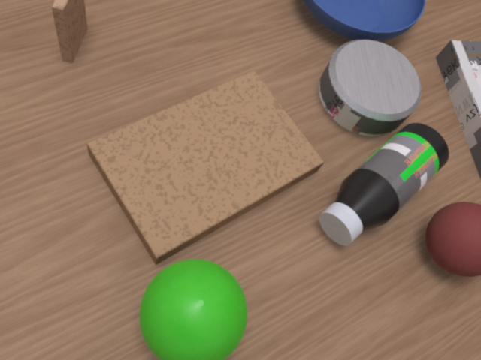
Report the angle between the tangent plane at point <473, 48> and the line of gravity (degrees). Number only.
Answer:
90
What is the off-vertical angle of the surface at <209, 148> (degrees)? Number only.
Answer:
90
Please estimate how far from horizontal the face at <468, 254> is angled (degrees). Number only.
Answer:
52
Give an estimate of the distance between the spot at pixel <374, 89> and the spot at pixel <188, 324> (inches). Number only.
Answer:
9.9
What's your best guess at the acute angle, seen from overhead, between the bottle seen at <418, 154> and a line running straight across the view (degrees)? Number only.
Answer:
43
